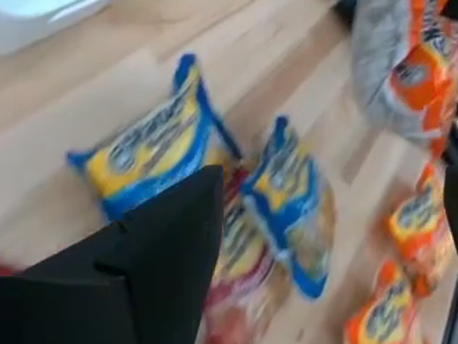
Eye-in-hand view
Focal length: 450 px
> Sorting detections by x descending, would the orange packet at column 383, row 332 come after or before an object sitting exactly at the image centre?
before
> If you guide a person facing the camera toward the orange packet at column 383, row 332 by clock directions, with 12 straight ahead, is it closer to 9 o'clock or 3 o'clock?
9 o'clock
